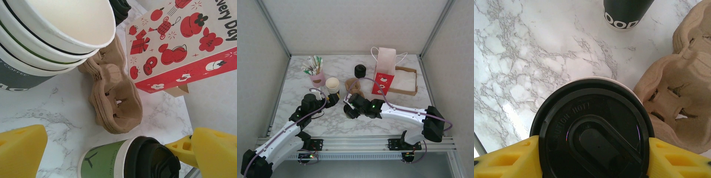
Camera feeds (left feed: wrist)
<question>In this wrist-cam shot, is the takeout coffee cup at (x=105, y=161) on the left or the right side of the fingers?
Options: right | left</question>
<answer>left</answer>
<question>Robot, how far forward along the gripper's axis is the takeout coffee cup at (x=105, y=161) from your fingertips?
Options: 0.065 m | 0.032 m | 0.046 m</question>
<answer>0.046 m</answer>
